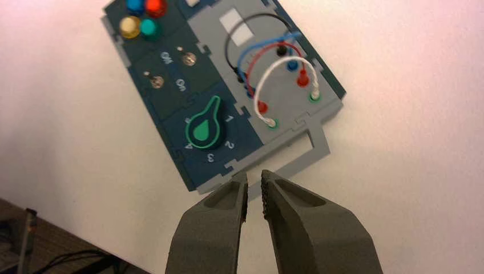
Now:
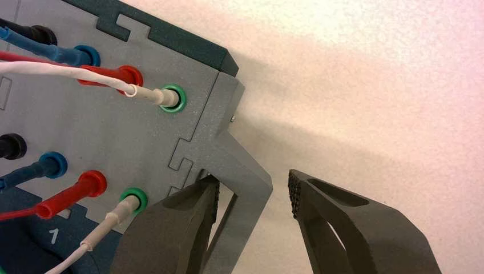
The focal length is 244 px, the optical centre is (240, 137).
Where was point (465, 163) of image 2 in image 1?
[375, 55]
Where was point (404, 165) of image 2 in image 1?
[339, 62]
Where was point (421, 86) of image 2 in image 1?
[339, 20]
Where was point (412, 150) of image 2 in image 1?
[342, 53]
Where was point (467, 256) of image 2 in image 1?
[393, 112]
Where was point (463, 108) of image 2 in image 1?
[365, 27]
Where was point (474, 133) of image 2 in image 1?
[375, 38]
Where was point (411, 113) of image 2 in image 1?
[336, 34]
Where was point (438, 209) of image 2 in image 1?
[366, 85]
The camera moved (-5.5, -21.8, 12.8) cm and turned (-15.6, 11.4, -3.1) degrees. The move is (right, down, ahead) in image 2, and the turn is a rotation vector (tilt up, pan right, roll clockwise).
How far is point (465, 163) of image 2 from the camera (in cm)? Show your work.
Same point in image 1: (375, 55)
Lens distortion: small
With the camera's turn undone = (375, 55) rotated by (15.6, -11.4, 3.1) degrees = (336, -10)
Parallax in y = -10 - 163 = -173 px
Pixels from centre = -10 - 137 = -147 px
Depth = (focal length × move down - pixels from centre × move ahead) / parallax = (244 × (-21.8) - (-147) × 12.8) / (-173) = (-5319.2 - (-1881.6)) / (-173) = -3437.6 / (-173) = 19.9 cm
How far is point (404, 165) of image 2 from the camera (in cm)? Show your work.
Same point in image 1: (339, 62)
Lens distortion: small
With the camera's turn undone = (339, 62) rotated by (15.6, -11.4, 3.1) degrees = (300, -7)
Parallax in y = -7 - 165 = -172 px
Pixels from centre = -7 - 137 = -144 px
Depth = (focal length × move down - pixels from centre × move ahead) / parallax = (244 × (-21.8) - (-144) × 12.8) / (-172) = (-5319.2 - (-1843.2)) / (-172) = -3476 / (-172) = 20.2 cm
